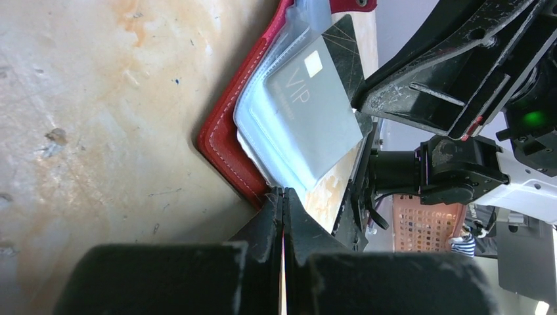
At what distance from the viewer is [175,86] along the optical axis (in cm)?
9.4

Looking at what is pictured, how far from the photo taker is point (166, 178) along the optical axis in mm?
91

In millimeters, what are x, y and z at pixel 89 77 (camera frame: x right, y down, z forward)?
(-48, -20, 69)

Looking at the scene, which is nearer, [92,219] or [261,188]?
[92,219]

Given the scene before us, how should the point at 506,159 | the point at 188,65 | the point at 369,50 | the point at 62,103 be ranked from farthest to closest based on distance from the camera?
1. the point at 369,50
2. the point at 506,159
3. the point at 188,65
4. the point at 62,103

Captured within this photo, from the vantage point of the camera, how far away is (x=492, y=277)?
0.95 m

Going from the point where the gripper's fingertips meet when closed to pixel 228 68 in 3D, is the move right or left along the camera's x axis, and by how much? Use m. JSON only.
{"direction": "left", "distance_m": 0.023}

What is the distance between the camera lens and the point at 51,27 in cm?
6.2

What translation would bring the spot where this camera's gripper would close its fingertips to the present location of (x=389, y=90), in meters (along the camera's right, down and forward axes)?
(0.062, -0.059, 0.017)

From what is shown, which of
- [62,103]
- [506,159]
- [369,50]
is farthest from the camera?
[369,50]

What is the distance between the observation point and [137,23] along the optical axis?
81mm

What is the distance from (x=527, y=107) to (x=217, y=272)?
0.32 m

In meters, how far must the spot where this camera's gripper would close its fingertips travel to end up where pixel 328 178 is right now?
0.12

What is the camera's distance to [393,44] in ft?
1.93

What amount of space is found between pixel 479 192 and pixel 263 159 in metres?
0.32

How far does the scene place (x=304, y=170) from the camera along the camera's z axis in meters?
0.16

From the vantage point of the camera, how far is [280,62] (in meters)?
0.13

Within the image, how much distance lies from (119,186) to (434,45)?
18.6 centimetres

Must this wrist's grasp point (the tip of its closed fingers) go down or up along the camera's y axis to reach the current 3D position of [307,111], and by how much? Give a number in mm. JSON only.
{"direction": "up", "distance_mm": 42}

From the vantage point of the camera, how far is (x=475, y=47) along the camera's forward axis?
0.18 meters

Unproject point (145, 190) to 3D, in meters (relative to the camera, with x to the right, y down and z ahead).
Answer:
(-0.041, 0.010, 0.084)

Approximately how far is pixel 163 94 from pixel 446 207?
79.8 centimetres

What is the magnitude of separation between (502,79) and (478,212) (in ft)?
2.34

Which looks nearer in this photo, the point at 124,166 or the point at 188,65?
the point at 124,166

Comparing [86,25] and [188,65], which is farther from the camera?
[188,65]

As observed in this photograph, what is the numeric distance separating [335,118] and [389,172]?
10.02 inches

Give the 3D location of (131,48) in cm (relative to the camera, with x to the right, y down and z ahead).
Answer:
(-4.3, -3.1, 7.9)
